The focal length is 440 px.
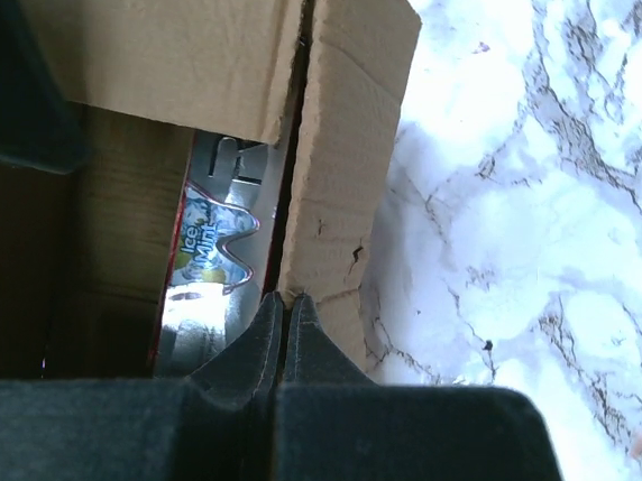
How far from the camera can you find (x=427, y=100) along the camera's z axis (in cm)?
26.5

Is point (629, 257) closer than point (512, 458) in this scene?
No

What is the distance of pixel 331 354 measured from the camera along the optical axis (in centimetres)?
9.2

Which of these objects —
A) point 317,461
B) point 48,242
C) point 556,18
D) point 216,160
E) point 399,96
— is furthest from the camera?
point 48,242

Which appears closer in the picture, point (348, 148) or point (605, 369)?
point (348, 148)

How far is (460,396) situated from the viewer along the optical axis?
0.110 feet

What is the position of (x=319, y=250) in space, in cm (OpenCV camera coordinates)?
(-0.1, 0.4, 15.6)

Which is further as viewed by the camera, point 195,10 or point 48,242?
point 48,242

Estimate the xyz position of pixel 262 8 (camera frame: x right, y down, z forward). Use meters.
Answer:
(-0.018, -0.071, 0.134)

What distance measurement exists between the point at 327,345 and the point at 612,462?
0.201m

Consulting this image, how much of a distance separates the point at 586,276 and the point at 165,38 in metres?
0.218

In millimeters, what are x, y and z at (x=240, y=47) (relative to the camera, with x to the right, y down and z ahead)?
(-25, -60, 138)

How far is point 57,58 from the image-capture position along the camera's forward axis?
13.5 centimetres

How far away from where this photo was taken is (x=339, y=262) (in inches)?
6.82

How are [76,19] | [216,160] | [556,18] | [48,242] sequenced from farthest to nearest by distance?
[48,242] > [556,18] > [216,160] > [76,19]

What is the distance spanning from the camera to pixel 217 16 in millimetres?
134

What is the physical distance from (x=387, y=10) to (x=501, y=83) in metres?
0.116

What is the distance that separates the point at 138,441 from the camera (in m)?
0.031

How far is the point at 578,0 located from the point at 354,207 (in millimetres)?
175

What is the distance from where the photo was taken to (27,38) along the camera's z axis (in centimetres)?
11.7

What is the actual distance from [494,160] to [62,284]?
27.5 cm

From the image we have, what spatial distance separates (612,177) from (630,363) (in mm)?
91

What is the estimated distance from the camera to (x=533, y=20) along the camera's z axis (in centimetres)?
24.1
